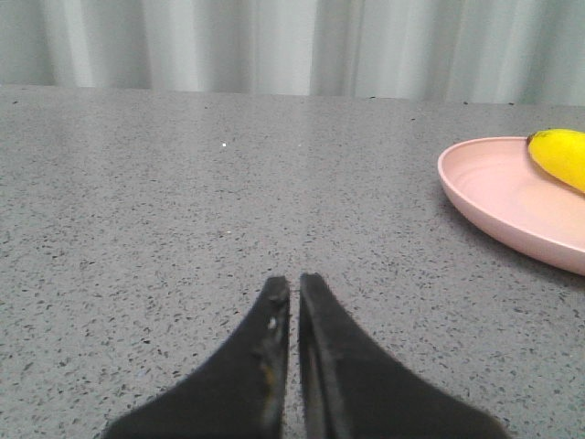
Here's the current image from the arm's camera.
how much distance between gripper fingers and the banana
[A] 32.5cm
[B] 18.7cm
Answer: [A]
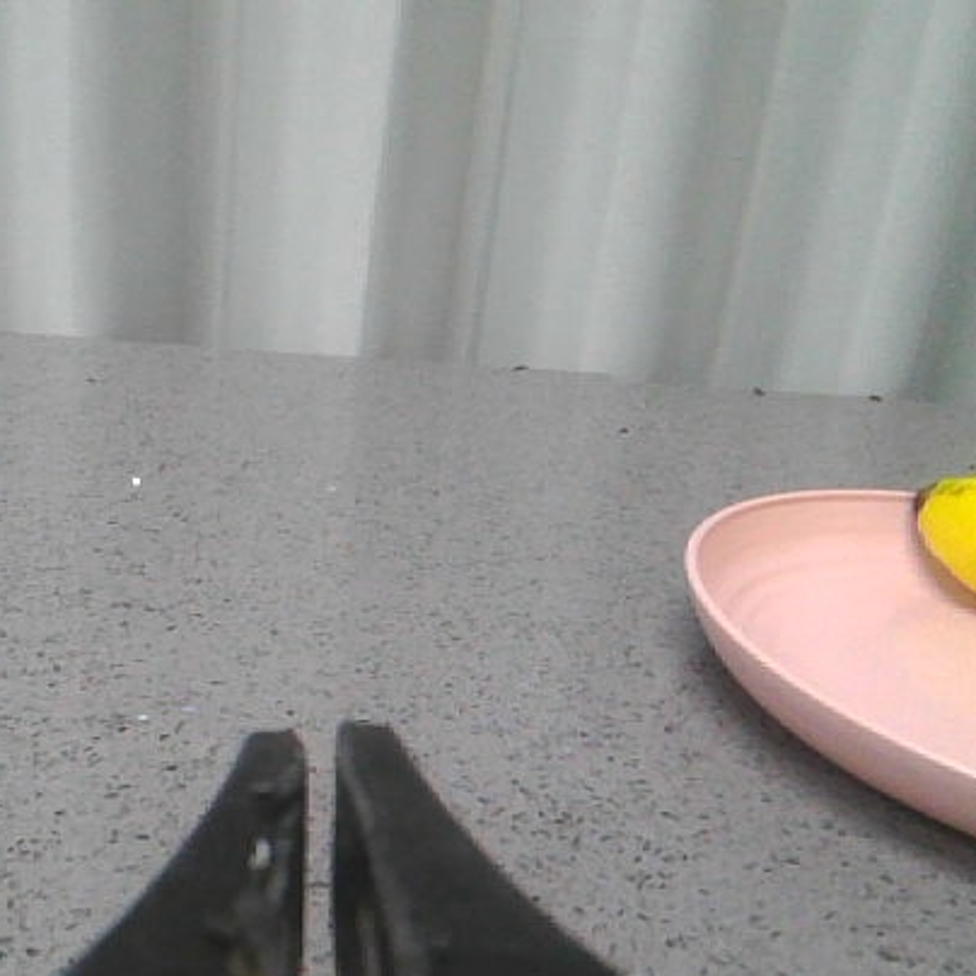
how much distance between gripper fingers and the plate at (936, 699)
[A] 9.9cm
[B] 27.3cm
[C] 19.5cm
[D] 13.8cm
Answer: [B]
